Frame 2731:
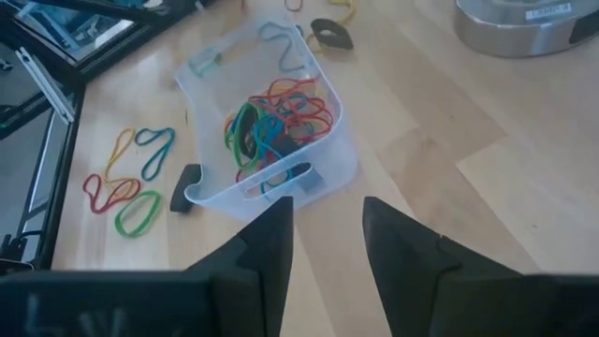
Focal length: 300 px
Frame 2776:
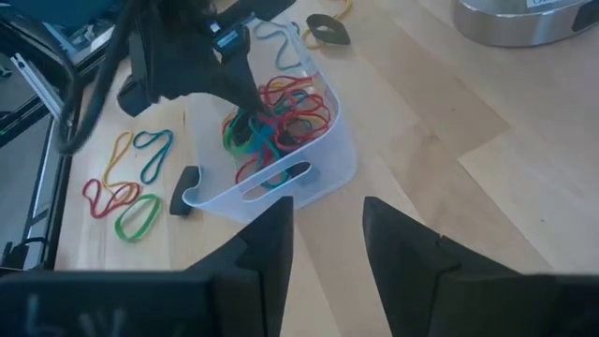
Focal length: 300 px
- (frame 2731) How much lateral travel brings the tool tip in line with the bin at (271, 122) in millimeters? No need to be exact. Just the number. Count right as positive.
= -37
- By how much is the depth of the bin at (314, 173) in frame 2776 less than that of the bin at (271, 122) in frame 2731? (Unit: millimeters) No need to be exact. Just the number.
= 73
